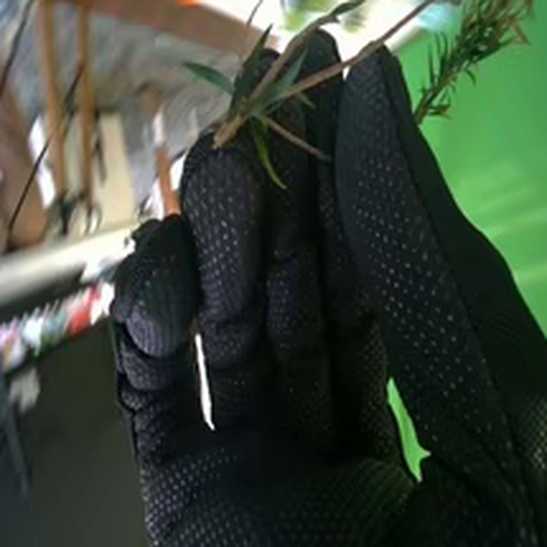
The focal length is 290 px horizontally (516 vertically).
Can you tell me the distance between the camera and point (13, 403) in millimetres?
616

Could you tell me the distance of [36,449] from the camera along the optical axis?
2.086 feet

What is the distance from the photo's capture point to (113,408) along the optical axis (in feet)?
2.50

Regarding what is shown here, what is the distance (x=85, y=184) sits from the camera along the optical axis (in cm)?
87.1

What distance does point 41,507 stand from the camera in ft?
2.07

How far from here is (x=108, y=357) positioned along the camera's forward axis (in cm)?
77.0

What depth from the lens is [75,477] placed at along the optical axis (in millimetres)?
682

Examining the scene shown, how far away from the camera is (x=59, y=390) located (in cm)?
68.1

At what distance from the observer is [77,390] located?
70.7 cm

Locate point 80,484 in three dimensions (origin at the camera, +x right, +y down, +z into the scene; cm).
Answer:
(-45.7, 28.1, 68.7)
